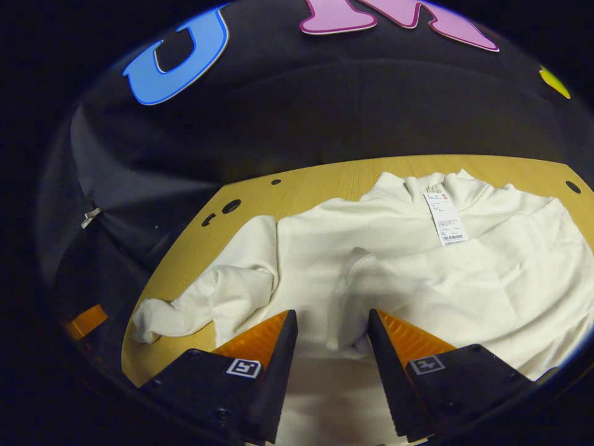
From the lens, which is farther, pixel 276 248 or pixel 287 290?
pixel 276 248

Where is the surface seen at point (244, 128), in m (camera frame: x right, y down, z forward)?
(-0.128, -0.244, 0.396)

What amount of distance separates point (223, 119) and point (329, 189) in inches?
12.15

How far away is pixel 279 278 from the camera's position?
0.780 feet

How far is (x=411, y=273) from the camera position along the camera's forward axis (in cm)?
17.5

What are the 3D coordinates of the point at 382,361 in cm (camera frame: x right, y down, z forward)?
(4.4, 8.6, 7.5)

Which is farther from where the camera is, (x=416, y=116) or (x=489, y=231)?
(x=416, y=116)

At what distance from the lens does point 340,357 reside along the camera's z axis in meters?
0.134

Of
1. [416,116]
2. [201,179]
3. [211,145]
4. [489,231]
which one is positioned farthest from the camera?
[201,179]

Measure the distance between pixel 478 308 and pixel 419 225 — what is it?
0.146 metres

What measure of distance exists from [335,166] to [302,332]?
38.4 cm

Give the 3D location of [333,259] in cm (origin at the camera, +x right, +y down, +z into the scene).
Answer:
(4.4, 4.9, 23.1)

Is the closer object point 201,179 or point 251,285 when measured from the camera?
point 251,285

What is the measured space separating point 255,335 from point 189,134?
51.8 cm

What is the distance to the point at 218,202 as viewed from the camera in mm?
527

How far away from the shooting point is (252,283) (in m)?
0.199

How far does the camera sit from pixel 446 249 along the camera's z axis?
0.579ft

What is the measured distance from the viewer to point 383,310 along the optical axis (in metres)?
0.143

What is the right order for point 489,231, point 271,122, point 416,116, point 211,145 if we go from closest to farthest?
point 489,231 < point 416,116 < point 271,122 < point 211,145

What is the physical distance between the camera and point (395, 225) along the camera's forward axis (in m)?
0.239

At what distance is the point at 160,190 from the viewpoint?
558 millimetres

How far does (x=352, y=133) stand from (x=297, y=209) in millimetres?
210

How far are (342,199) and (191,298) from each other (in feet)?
0.934
